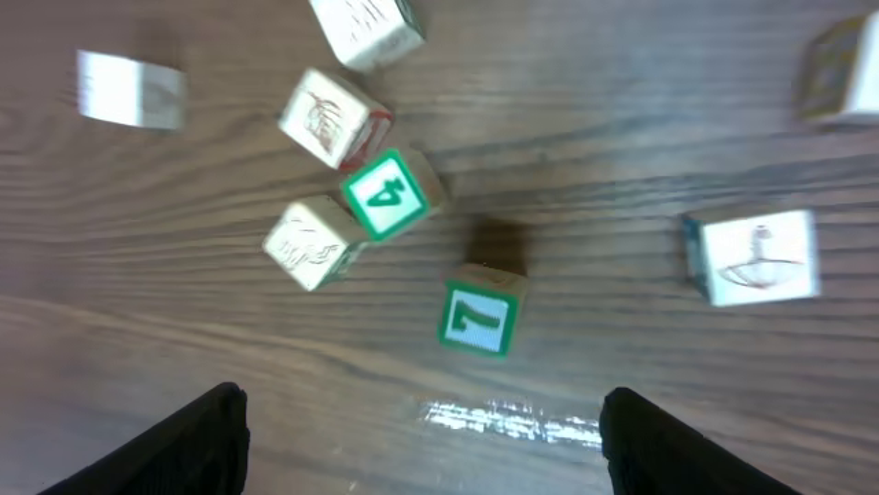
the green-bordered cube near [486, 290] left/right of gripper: Right
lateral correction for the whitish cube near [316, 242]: Left 5.2 cm
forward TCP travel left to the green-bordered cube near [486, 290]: 8.0 cm
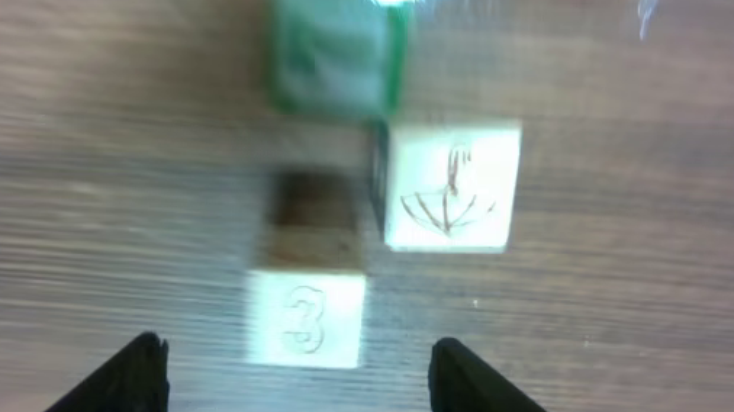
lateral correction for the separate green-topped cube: Right 0.7 cm
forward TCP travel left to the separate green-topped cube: 5.2 cm
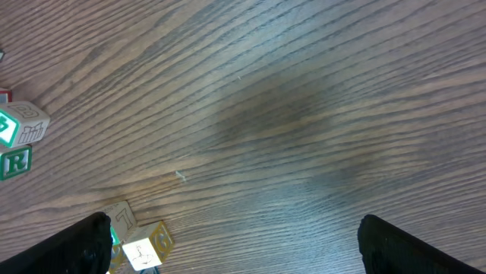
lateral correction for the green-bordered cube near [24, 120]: Left 19.3 cm
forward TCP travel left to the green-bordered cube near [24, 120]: 13.0 cm
